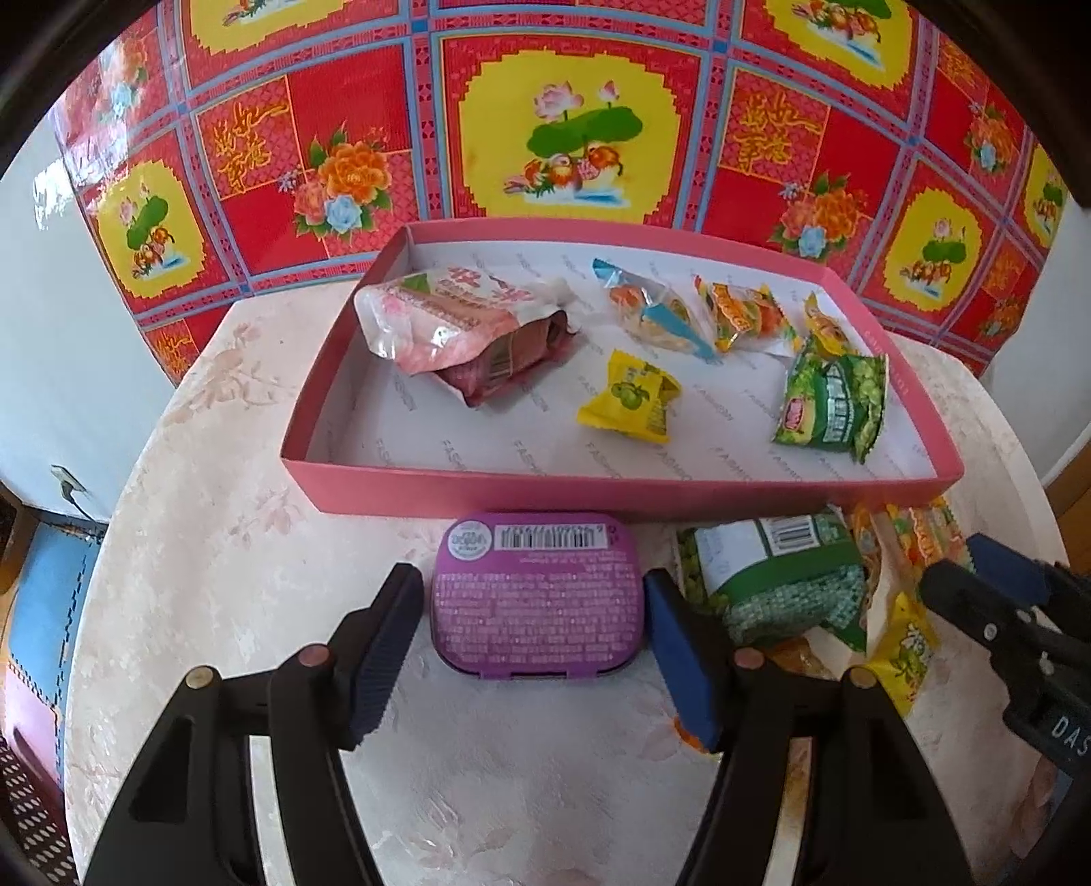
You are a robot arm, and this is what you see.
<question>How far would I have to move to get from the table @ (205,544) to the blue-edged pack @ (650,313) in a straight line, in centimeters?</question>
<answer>Just about 20.7 cm.</answer>
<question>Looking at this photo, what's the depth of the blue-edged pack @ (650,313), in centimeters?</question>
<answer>Estimated at 16.4 cm.</answer>
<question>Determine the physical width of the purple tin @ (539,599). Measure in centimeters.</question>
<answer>About 5.8 cm across.</answer>
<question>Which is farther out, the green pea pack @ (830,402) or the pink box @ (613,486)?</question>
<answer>I'd go with the green pea pack.</answer>
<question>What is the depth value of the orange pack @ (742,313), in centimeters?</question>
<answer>Close to 17.5 cm.</answer>
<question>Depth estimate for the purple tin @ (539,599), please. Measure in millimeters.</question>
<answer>105 mm from the camera.</answer>
